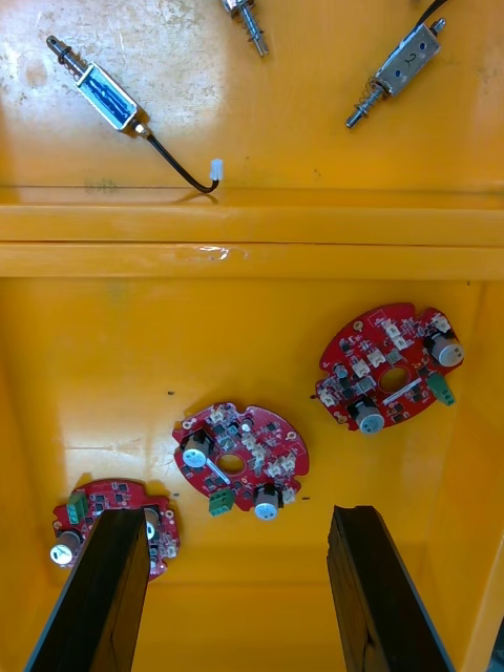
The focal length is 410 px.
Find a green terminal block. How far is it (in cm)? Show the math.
Pixel: (219, 502)
Edge pixels: (209, 507), (234, 497)
Size in the image = √((234 - 209)² + (507 - 497)²) = 27 px
Physical size ≈ 1.8 cm
Depth = focal length · physical size / size in the image = 410 · 1.8 / 27 = 27.3 cm
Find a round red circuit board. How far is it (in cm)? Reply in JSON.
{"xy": [267, 446], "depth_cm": 27.2}
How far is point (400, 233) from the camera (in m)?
0.174
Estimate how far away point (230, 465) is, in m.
0.287
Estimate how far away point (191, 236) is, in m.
0.174
